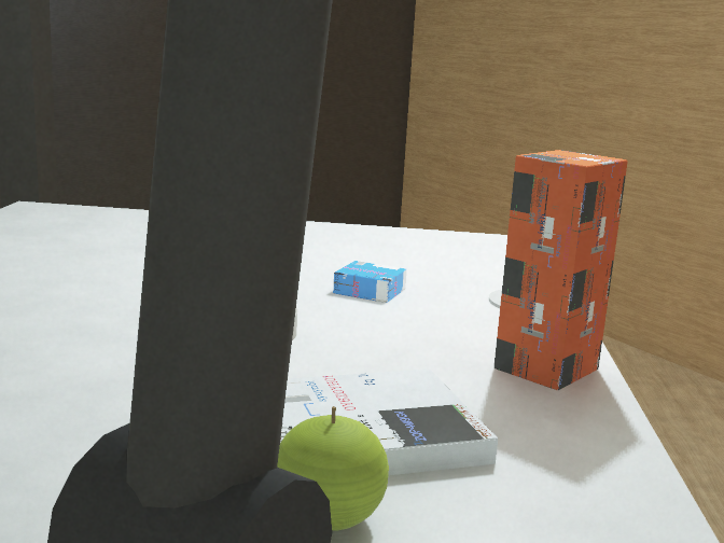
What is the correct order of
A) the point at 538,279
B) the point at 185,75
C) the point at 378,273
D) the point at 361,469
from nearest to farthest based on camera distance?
the point at 185,75, the point at 361,469, the point at 538,279, the point at 378,273

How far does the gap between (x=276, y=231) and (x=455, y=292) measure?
829 millimetres

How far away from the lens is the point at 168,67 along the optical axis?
0.208 metres

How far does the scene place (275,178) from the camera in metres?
0.208

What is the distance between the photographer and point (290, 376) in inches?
29.68

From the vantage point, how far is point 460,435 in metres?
0.615

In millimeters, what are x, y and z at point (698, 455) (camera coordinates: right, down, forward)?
(1035, 565, 2640)

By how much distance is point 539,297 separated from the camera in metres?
0.753

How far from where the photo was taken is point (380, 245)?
123.5cm

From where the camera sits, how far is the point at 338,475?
49.5cm

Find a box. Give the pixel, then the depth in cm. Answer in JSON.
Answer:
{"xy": [558, 265], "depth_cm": 73.5}

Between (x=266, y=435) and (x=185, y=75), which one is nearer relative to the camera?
(x=185, y=75)

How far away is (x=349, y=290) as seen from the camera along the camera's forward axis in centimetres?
98.7

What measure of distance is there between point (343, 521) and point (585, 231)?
0.350 m

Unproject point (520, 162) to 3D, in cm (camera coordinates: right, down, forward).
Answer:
(13.8, -9.5, 74.3)

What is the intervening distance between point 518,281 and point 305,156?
57.2cm

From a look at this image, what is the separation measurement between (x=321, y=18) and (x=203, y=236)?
0.199 feet
